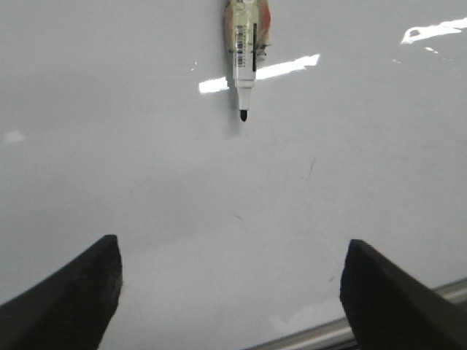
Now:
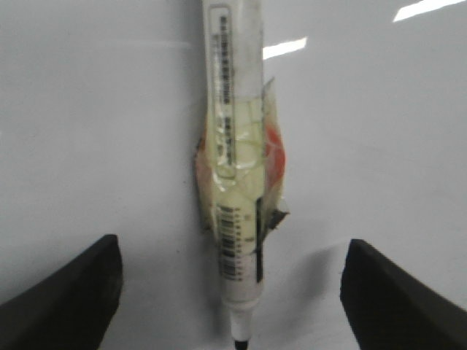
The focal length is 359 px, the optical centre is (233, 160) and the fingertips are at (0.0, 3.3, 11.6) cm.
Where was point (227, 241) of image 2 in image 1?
[239, 44]
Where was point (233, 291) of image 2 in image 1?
[240, 73]
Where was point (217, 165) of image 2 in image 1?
[235, 5]
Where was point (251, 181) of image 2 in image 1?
[251, 12]
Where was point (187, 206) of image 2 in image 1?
[218, 46]
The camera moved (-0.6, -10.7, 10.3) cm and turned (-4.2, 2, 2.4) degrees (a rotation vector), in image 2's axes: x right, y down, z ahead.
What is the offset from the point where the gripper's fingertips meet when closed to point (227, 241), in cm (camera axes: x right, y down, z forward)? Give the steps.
Same point in image 1: (239, 44)
Lens distortion: small
With the camera's turn undone = (239, 44) rotated by (4.2, -2, -2.4) degrees = (221, 14)
Disparity in y = 14 − 241 = -227 px
Pixels from centre = 14 − 160 = -146 px
Depth = (focal length × move down − pixels from centre × move ahead) / disparity = (359 × (-10.7) − (-146) × 10.3) / (-227) = (-3841.3 − (-1503.8)) / (-227) = -2337.5 / (-227) = 10.3 cm
Right of the camera = (x − centre x) × depth / focal length = (227 − 233) × 10.3 / 359 = -0.2 cm
Down from the camera = (y − centre y) × depth / focal length = (241 − 160) × 10.3 / 359 = 2.3 cm
From the fingertips = (right, down, depth) − fingertips = (-0.2, 2.3, 10.3) − (0.0, 3.3, 11.6) = (-0.2, -1.0, -1.3) cm
Between the fingers? maybe
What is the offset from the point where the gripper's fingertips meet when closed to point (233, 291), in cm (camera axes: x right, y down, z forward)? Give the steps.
Same point in image 1: (240, 73)
Lens distortion: small
With the camera's turn undone = (240, 73) rotated by (4.2, -2, -2.4) degrees = (223, 45)
Disparity in y = 45 − 291 = -246 px
Pixels from centre = 45 − 160 = -115 px
Depth = (focal length × move down − pixels from centre × move ahead) / disparity = (359 × (-10.7) − (-115) × 10.3) / (-246) = (-3841.3 − (-1184.5)) / (-246) = -2656.8 / (-246) = 10.8 cm
Right of the camera = (x − centre x) × depth / focal length = (233 − 233) × 10.8 / 359 = 0.0 cm
Down from the camera = (y − centre y) × depth / focal length = (291 − 160) × 10.8 / 359 = 3.9 cm
From the fingertips = (right, down, depth) − fingertips = (0.0, 3.9, 10.8) − (0.0, 3.3, 11.6) = (0.0, 0.6, -0.8) cm
Between the fingers? yes
